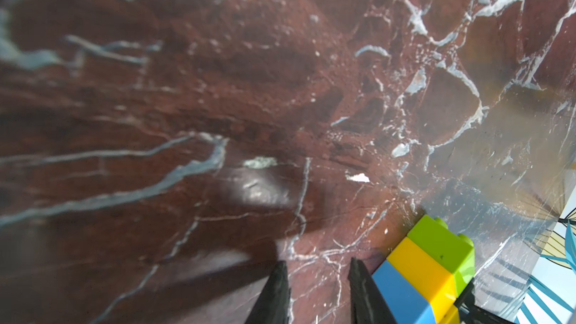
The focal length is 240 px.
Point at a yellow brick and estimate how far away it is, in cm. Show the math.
Pixel: (425, 274)
Opposite edges: (400, 243), (451, 305)
Span in the image = sqrt((451 - 400)**2 + (305 - 243)**2) = 80 px
Physical span ~ 5.1 cm
Distance = focal length * physical span / span in the image = 240 * 5.1 / 80 = 15.3 cm
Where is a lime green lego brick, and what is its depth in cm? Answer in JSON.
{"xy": [446, 247], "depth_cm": 14.6}
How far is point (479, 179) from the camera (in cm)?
19.2
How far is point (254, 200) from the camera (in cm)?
8.3
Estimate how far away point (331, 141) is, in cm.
9.4
